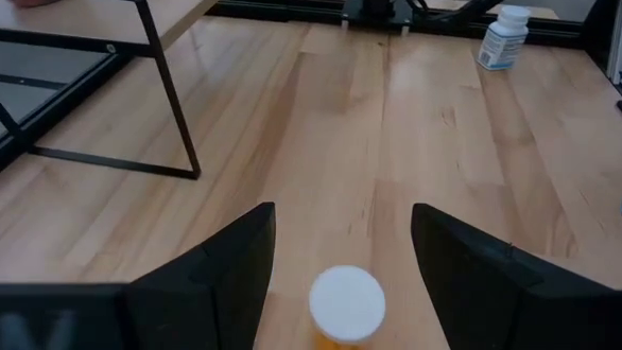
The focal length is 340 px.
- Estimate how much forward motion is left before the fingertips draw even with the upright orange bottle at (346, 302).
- Roughly 2.5 in
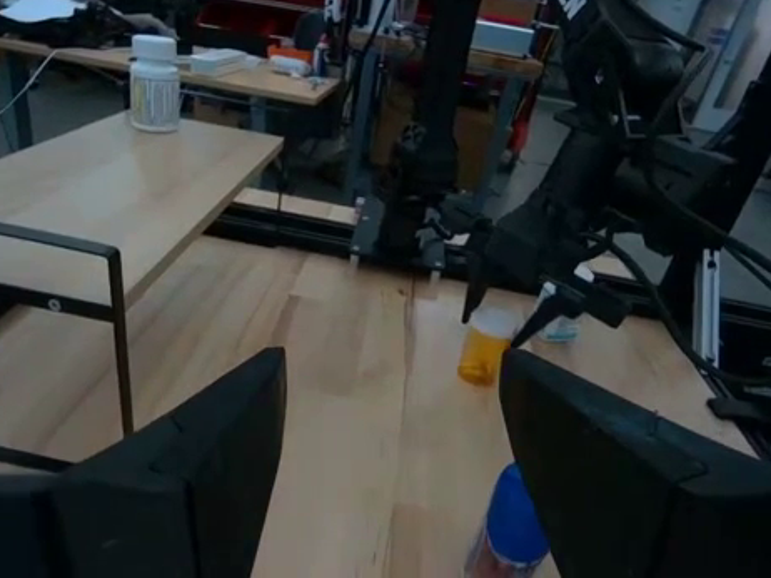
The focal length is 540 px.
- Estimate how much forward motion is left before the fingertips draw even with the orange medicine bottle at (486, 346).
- Roughly 14.1 in
